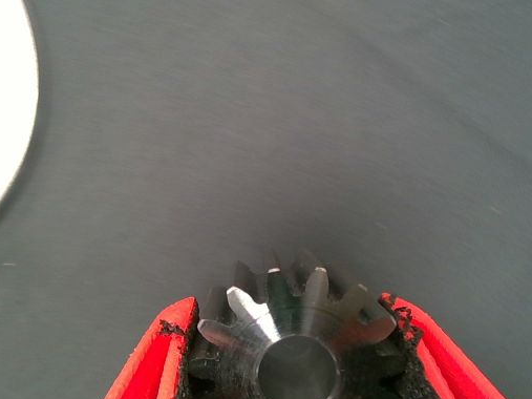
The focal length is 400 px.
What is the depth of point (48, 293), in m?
0.143
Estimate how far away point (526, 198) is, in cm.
14.9
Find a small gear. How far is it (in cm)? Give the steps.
Pixel: (291, 391)
Edges: (191, 356), (402, 356)
Span in pixels = 402 - 191 = 211 px
Real span ≈ 4.1 cm
Depth = focal length * real span / span in pixels = 400 * 4.1 / 211 = 7.8 cm
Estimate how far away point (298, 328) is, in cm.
7.7
